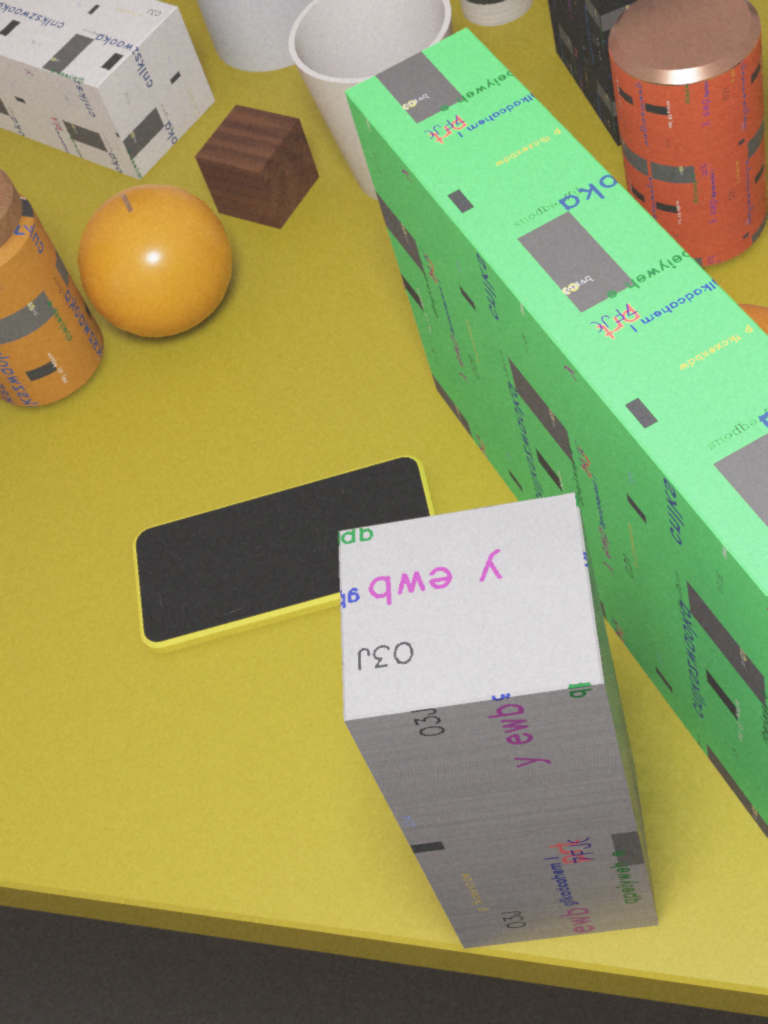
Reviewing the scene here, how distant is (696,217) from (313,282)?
0.667ft

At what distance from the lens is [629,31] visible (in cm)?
68.3

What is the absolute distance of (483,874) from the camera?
53.1 centimetres

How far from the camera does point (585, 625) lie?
1.433 feet

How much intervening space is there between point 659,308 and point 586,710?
0.465 ft

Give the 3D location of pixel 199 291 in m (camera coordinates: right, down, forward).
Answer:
(-0.092, -0.110, 0.772)

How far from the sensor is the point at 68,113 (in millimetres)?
878

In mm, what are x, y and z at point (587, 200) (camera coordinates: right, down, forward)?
(71, -108, 538)

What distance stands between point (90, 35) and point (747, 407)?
531mm

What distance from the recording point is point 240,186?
826 millimetres

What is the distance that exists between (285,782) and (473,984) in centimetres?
64.4

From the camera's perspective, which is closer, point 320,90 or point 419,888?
point 419,888

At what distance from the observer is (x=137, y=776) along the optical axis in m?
0.664

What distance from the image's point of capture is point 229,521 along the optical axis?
722 mm

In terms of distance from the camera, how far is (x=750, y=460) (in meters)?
0.461

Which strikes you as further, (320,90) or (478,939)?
(320,90)
